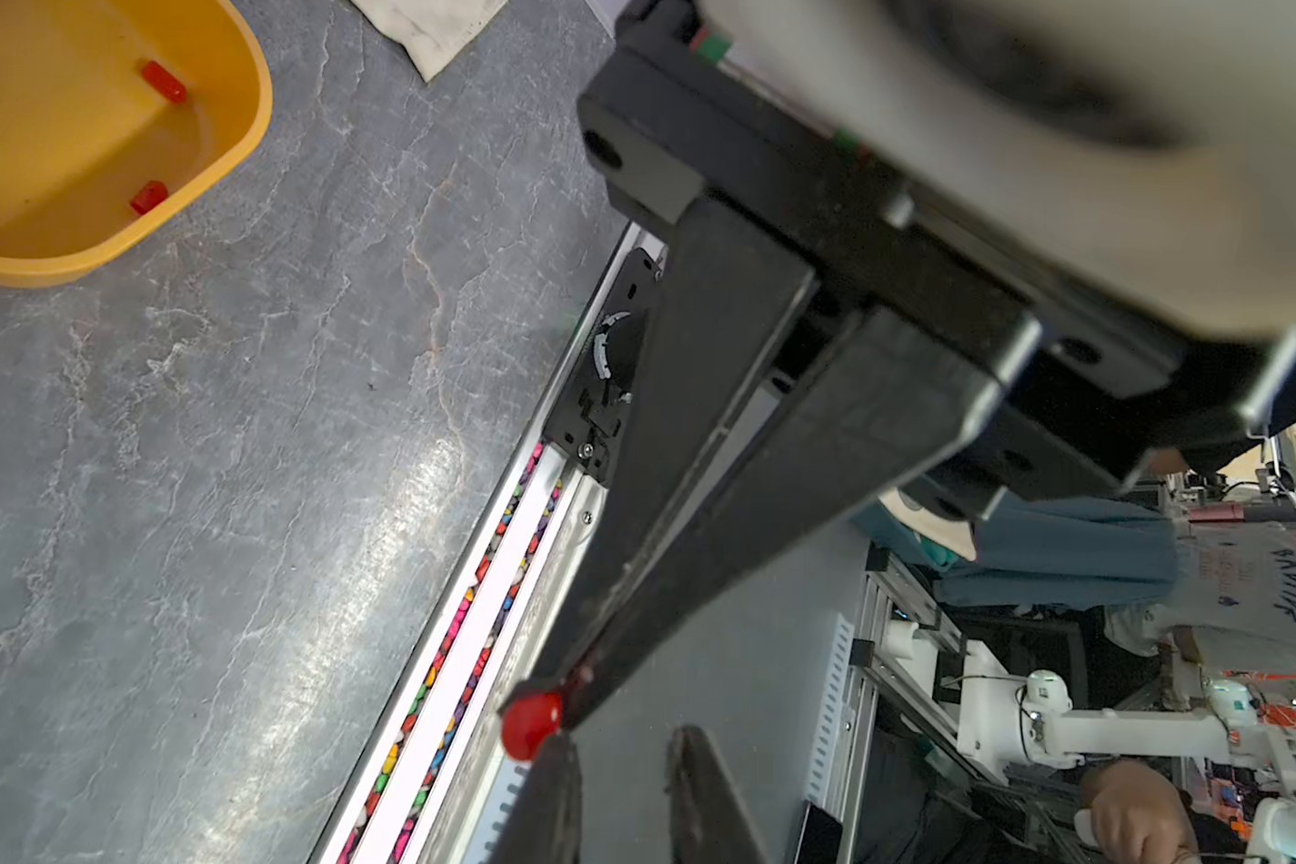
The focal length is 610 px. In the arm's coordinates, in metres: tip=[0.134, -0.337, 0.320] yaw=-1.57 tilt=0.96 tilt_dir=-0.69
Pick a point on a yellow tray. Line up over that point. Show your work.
Yellow tray: at (16, 266)
Going straight down, the gripper lands at: (218, 628)
Gap right in the picture ≈ -0.093 m
Gap up in the picture ≈ 0.132 m
Picture right, in the arm's axes = (cos(yaw), sin(yaw)) = (cos(-1.57), sin(-1.57)) = (0.001, -1.000)
Picture up, in the arm's axes = (-sin(yaw), cos(yaw)) = (1.000, 0.001)
Move = gap right × picture right + gap up × picture up = -0.093 × (0.001, -1.000) + 0.132 × (1.000, 0.001) = (0.132, 0.093) m
Goal = tip + move = (0.134, -0.337) + (0.132, 0.093) = (0.266, -0.244) m
Distance to move = √(0.132² + 0.093²) = 0.161 m
Lined up before moving (within 0.02 m)? 0.161 ≥ 0.02, so no
